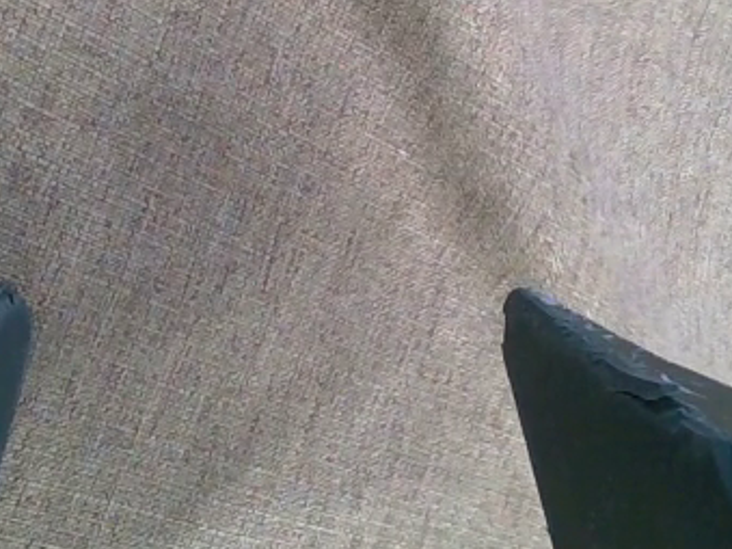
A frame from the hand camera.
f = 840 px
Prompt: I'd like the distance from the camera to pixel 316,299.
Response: 0.185 meters

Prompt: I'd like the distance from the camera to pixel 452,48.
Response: 0.197 meters

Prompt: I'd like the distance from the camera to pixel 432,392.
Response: 0.205 meters

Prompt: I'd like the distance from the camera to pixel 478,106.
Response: 0.204 meters

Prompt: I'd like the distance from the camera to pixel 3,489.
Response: 0.152 meters

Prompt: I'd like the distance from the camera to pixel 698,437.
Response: 0.089 meters

